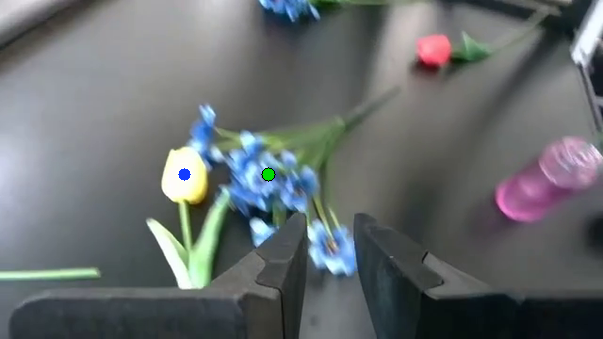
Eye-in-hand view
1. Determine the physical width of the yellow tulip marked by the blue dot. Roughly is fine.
about 39 mm
